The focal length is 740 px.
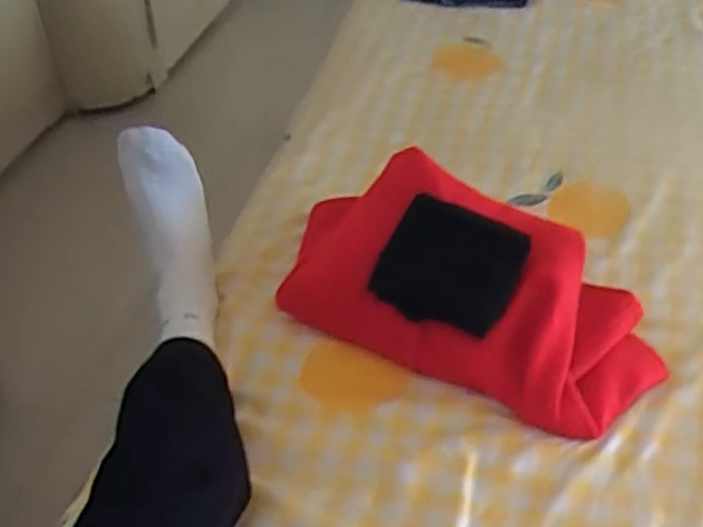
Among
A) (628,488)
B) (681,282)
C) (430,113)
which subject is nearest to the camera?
(628,488)

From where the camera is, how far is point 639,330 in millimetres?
764

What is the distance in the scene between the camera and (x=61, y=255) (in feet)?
4.397

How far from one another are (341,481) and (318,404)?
83mm

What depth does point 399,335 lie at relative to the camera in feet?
2.358

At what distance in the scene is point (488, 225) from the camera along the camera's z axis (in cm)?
72.4

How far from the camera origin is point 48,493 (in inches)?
44.54

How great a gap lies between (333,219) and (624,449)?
368 millimetres

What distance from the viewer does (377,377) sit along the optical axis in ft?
2.370

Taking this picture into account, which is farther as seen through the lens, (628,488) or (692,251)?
(692,251)

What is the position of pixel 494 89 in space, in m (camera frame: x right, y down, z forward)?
(0.210, -0.257, 1.091)

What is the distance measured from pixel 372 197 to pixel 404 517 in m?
0.322

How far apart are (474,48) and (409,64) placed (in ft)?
0.353

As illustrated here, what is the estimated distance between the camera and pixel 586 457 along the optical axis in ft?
2.155

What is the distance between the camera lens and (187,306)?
73.0cm

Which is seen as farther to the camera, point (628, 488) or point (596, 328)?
point (596, 328)

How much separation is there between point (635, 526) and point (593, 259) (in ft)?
0.997

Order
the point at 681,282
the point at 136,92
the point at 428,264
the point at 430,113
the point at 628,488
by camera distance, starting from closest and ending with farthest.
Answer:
the point at 628,488, the point at 428,264, the point at 681,282, the point at 430,113, the point at 136,92

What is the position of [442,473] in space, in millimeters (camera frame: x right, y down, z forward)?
(80, 185, 651)

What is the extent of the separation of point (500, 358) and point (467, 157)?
0.362 metres

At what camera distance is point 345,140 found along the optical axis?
1.009 metres

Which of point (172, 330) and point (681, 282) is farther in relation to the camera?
point (681, 282)

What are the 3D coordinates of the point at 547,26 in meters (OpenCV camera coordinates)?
(0.319, -0.386, 1.205)
